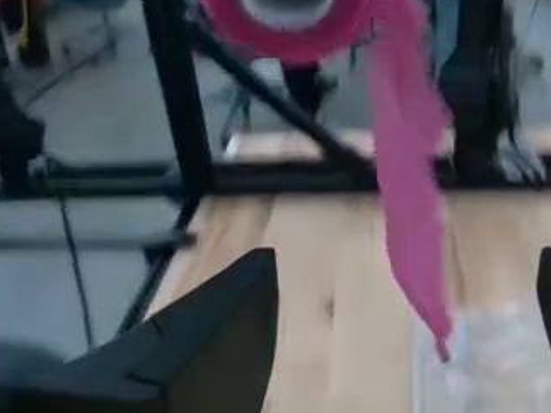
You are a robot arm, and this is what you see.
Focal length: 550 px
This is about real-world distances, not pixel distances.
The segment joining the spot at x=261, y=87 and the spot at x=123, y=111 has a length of 267.9 centimeters.
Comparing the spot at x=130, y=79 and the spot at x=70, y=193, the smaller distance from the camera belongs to the spot at x=70, y=193.
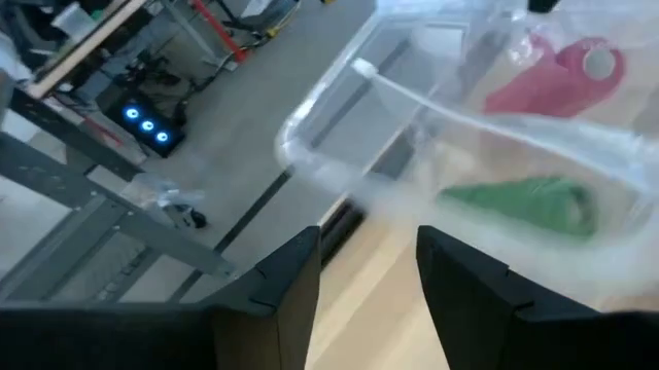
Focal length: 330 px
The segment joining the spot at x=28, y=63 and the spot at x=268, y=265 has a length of 300.0 centimeters.
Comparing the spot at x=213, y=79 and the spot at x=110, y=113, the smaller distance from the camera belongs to the spot at x=110, y=113.
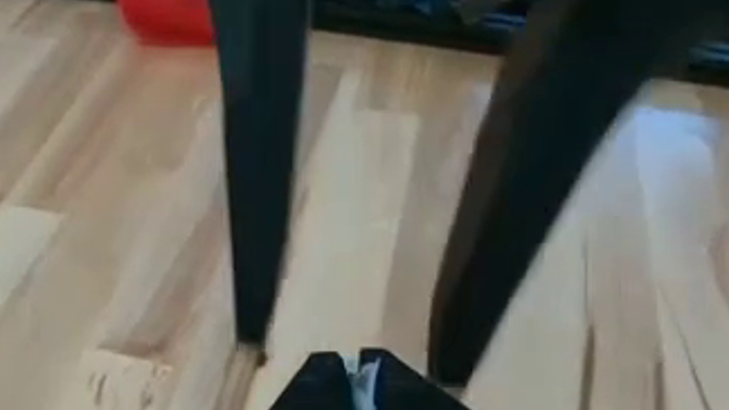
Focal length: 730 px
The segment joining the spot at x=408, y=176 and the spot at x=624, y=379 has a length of 16.6 centimeters.
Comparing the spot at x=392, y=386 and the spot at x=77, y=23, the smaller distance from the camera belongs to the spot at x=392, y=386.
